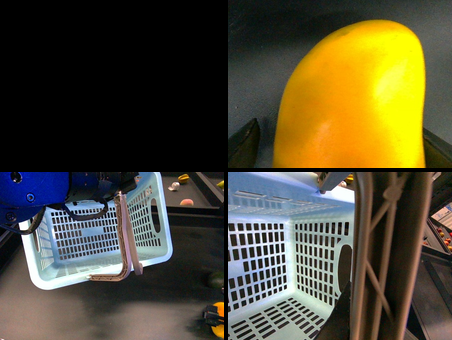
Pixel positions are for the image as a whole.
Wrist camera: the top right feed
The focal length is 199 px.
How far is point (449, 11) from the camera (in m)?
0.110
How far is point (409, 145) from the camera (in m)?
0.070
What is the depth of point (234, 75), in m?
0.109
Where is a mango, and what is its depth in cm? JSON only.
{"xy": [350, 116], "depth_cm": 6.7}
